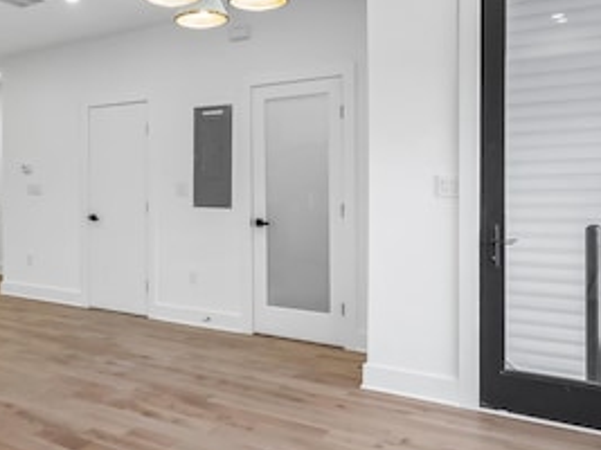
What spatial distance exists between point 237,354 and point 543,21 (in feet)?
9.96

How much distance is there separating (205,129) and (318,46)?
4.15 feet

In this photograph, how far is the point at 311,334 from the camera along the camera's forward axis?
18.3 ft

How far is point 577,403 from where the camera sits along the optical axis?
156 inches

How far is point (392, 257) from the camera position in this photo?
4.27m

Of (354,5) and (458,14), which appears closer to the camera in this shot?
(458,14)

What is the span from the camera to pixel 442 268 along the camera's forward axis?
416 cm

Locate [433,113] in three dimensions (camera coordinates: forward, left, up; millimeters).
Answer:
(4107, -737, 681)

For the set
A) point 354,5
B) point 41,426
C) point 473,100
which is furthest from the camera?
point 354,5

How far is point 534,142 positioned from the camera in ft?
13.0

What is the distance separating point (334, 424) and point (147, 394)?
1.13 metres

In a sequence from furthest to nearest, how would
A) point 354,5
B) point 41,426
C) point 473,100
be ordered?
point 354,5 > point 473,100 > point 41,426

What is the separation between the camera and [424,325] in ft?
13.9

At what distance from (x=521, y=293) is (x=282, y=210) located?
2138 millimetres

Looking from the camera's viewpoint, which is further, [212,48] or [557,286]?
[212,48]

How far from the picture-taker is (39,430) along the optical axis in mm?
3241

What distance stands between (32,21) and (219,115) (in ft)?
6.62

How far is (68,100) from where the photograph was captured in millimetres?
6585

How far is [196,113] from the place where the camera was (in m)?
5.90

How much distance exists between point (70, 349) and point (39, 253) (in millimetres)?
2423

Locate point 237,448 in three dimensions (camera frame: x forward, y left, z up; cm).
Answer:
(328, 34, -109)

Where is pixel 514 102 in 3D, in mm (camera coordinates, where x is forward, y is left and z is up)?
(3969, -1132, 707)

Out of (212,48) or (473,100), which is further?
(212,48)
